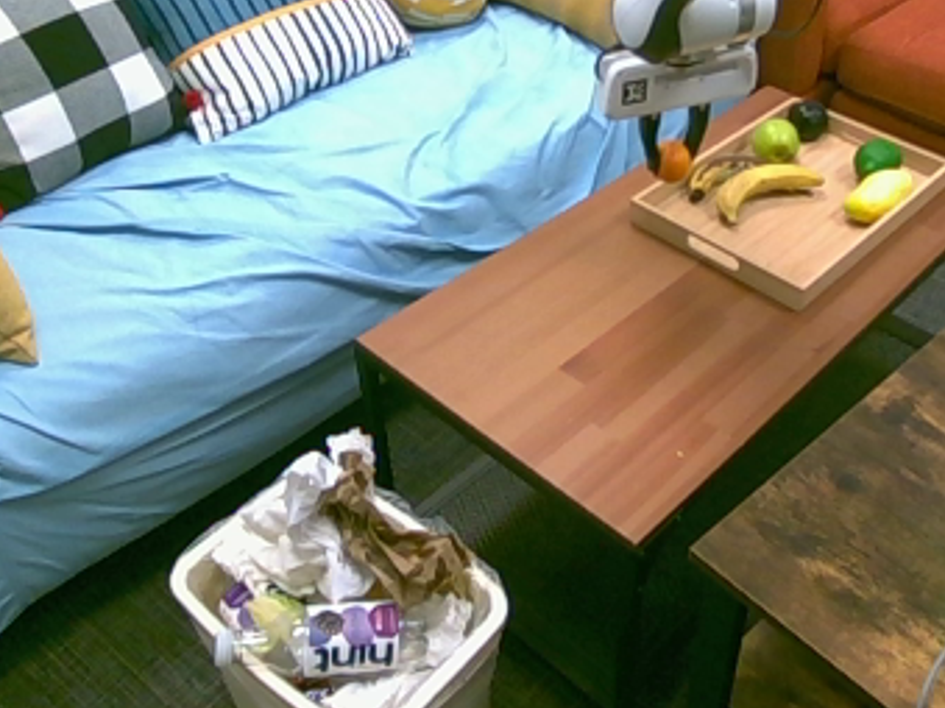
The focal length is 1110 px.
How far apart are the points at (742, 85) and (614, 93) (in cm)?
16.9
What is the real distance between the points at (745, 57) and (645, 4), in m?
0.253
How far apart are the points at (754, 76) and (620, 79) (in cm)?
17.5
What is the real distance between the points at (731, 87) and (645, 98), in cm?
11.4
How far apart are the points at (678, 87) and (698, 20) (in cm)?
20.5
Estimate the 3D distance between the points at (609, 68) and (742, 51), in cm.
16.2
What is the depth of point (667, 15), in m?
1.087
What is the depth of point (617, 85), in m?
1.280
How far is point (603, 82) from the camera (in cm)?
128.9
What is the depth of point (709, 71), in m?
1.318
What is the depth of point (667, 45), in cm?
111.2
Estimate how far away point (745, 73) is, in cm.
133.6
